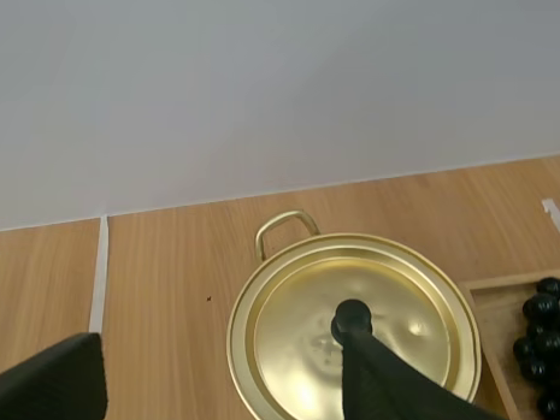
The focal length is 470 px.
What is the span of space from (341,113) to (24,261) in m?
0.343

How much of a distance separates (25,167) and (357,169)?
1.071ft

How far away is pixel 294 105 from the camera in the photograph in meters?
0.424

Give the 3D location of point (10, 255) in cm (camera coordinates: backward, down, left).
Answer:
(-46.4, 4.6, 27.3)

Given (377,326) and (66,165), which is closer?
(377,326)

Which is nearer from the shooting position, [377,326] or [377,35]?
[377,326]

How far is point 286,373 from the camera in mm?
293

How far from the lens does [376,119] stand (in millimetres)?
456

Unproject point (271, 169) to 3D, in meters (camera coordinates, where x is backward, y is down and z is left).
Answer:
(-0.486, -0.042, 0.009)

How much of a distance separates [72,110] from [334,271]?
0.249 metres

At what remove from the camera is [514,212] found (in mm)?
431

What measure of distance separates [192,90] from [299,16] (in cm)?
10.5

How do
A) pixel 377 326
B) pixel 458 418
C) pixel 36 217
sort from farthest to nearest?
pixel 36 217 → pixel 377 326 → pixel 458 418

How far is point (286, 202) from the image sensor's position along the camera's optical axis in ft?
1.536

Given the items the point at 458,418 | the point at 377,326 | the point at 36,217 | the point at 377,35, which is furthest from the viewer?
the point at 36,217

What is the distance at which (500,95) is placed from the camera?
45.9cm

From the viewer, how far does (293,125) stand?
444 millimetres

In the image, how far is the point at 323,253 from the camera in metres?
0.344

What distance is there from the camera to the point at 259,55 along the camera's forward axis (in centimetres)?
37.6

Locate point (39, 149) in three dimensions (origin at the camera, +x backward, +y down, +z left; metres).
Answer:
(-0.411, -0.053, 0.213)

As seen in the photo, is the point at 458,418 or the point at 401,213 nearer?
the point at 458,418

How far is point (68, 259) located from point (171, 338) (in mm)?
146

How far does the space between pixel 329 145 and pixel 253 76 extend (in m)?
0.117
